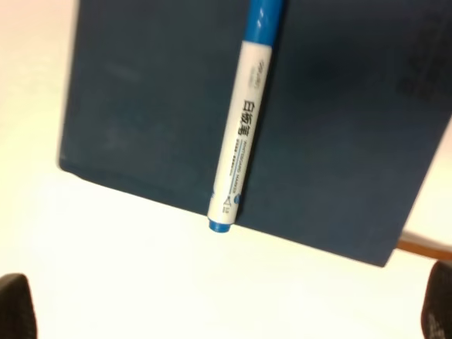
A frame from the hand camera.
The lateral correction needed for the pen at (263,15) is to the right.
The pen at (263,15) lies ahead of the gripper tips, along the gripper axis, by 5.7 inches.
